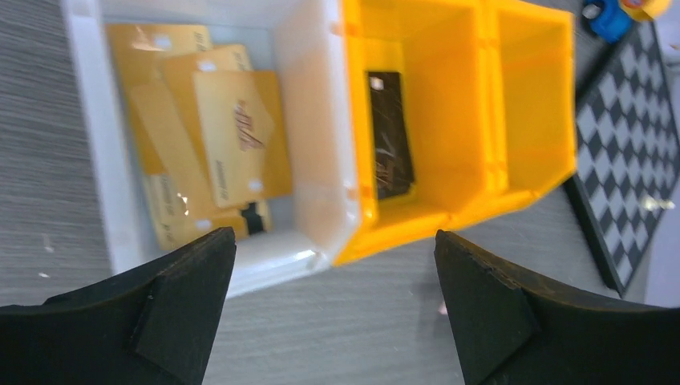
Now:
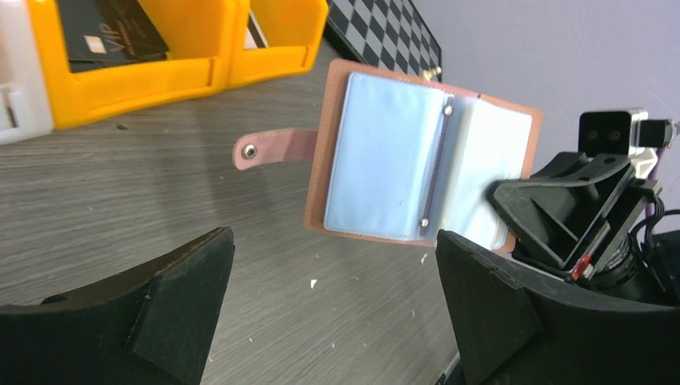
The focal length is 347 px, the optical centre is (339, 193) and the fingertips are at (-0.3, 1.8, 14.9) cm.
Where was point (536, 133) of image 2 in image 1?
out of view
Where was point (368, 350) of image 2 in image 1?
out of view
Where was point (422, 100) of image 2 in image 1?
out of view
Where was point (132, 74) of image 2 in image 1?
[399, 230]
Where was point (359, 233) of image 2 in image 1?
out of view
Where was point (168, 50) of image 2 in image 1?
[414, 181]
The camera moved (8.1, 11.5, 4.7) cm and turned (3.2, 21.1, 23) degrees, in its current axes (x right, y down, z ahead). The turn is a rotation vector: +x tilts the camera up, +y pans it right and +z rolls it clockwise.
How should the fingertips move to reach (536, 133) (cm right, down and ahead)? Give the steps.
Match in image 1: out of view, so can't triangulate
Depth ≈ 24.1 cm
Right of the camera = (x - centre x) * depth / focal length = (536 - 339) * 24.1 / 347 = 13.7 cm
Down from the camera = (y - centre y) * depth / focal length = (133 - 193) * 24.1 / 347 = -4.2 cm
Offset = (right, down, depth) - fingertips = (13.7, -4.2, 24.1) - (-0.3, 1.8, 14.9) = (14.0, -6.0, 9.2) cm
Would the fingertips close on that exact spot? no
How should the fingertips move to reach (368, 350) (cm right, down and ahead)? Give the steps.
Match in image 1: out of view, so can't triangulate
Depth ≈ 36.8 cm
Right of the camera ≈ 3.0 cm
Down from the camera ≈ 16.8 cm
Offset = (right, down, depth) - fingertips = (3.0, 16.8, 36.8) - (-0.3, 1.8, 14.9) = (3.3, 15.0, 21.9) cm
Would the fingertips close on that exact spot? no
